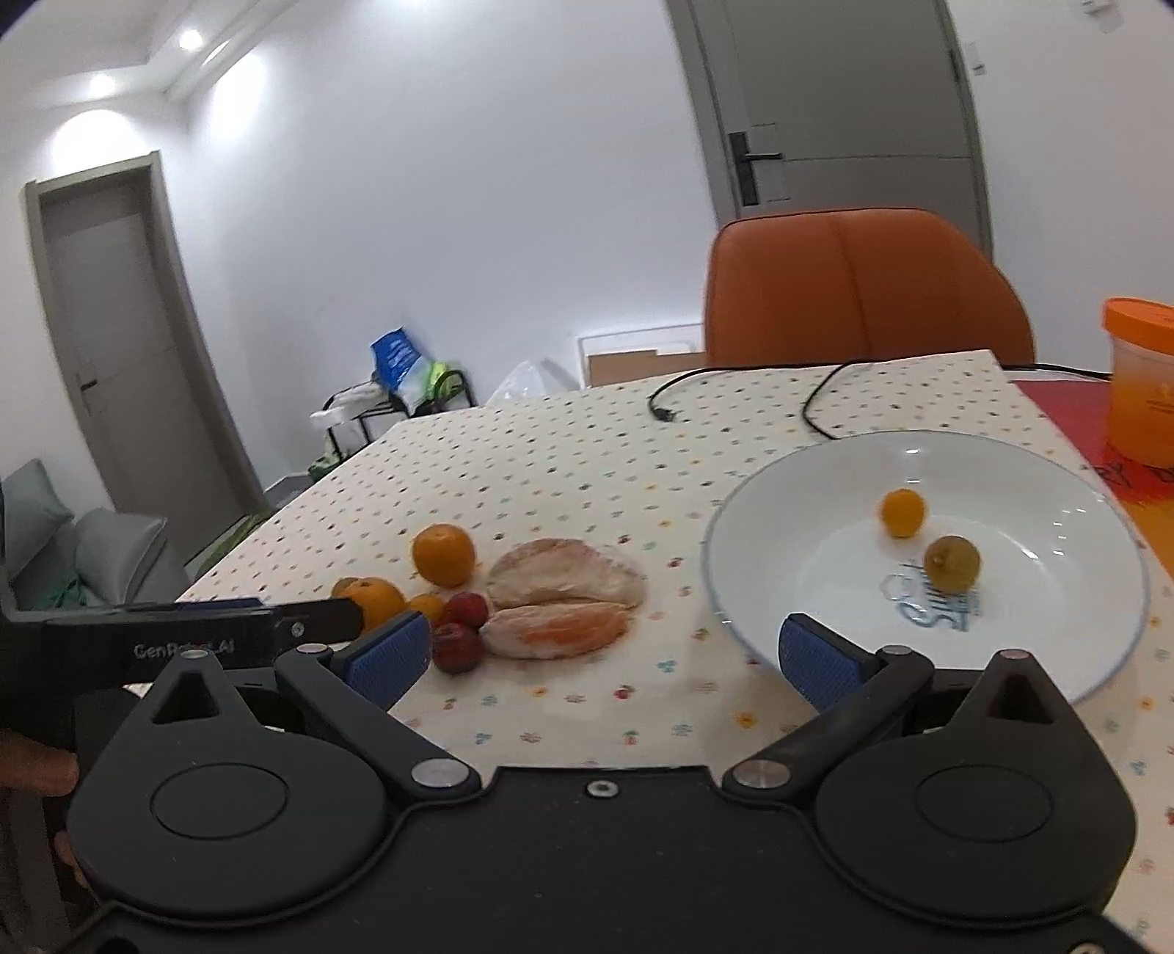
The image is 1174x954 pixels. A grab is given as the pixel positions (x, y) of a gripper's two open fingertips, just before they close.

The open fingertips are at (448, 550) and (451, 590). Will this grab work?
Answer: Yes

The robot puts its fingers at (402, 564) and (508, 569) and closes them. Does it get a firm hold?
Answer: Yes

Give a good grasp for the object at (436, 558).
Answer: [[393, 587], [507, 547]]

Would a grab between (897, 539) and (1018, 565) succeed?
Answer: No

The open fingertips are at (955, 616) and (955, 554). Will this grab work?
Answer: Yes

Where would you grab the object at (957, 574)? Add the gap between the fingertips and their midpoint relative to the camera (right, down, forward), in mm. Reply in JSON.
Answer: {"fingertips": [[907, 572], [991, 594]], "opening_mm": 44, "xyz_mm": [159, 45, 214]}

